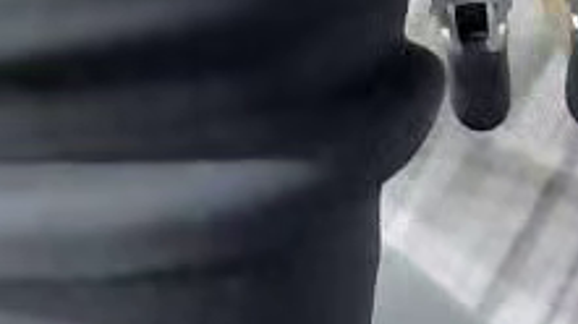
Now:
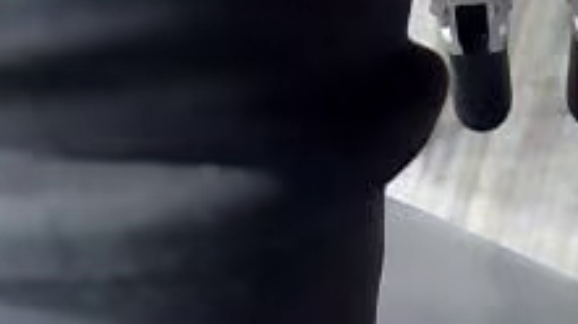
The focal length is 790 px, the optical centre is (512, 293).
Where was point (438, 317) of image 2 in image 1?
out of view
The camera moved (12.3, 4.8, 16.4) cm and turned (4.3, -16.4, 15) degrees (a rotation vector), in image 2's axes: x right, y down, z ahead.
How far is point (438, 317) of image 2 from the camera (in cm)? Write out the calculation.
Same point in image 1: out of view, so can't triangulate
Depth by eye ~ 15.6 cm
